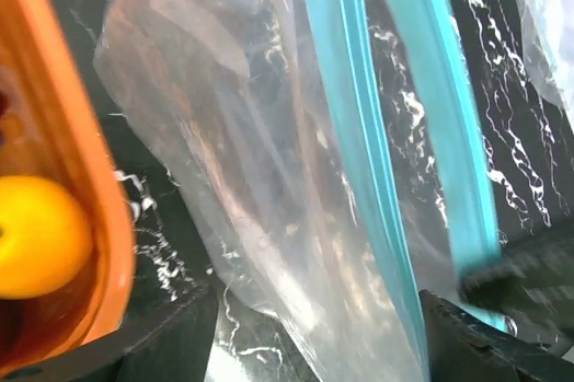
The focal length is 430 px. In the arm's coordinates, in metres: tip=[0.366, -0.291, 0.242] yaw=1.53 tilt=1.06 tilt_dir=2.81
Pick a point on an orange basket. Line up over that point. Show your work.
Orange basket: pixel (50, 130)
Where the gripper would land: (190, 300)
Offset right in the picture: about -0.103 m
Offset up in the picture: about 0.107 m
Picture right, in the arm's axes = (cos(yaw), sin(yaw)) = (cos(1.53), sin(1.53)) = (0.041, 0.999)
Picture up, in the arm's axes = (-sin(yaw), cos(yaw)) = (-0.999, 0.041)
Move = offset right * picture right + offset up * picture up = -0.103 * (0.041, 0.999) + 0.107 * (-0.999, 0.041) = (-0.111, -0.099) m
Target = tip + move = (0.366, -0.291) + (-0.111, -0.099) = (0.255, -0.390) m
Length of the move = sqrt((-0.111)^2 + (-0.099)^2) = 0.149 m
Lined up before the move (within 0.02 m)? 0.149 >= 0.02, so no
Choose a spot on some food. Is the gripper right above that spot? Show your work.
Food: pixel (31, 240)
Where the gripper would land: (190, 300)
Offset right in the picture: about -0.099 m
Offset up in the picture: about 0.028 m
Picture right, in the arm's axes = (cos(yaw), sin(yaw)) = (cos(1.53), sin(1.53)) = (0.041, 0.999)
Picture up, in the arm's axes = (-sin(yaw), cos(yaw)) = (-0.999, 0.041)
Move = offset right * picture right + offset up * picture up = -0.099 * (0.041, 0.999) + 0.028 * (-0.999, 0.041) = (-0.032, -0.098) m
Target = tip + move = (0.366, -0.291) + (-0.032, -0.098) = (0.334, -0.389) m
Length of the move = sqrt((-0.032)^2 + (-0.098)^2) = 0.103 m
Lined up (within 0.02 m)? 0.103 >= 0.02, so no
